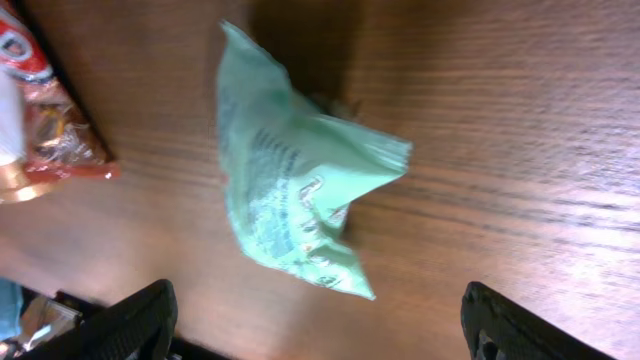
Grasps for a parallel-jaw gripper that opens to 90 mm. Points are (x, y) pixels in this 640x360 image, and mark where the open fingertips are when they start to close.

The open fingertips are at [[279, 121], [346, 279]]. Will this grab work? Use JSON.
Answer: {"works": false, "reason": "finger_hits_object"}

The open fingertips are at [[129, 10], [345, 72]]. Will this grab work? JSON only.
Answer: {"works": false, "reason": "finger_hits_object"}

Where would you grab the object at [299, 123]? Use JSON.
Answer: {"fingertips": [[195, 123], [402, 209]]}

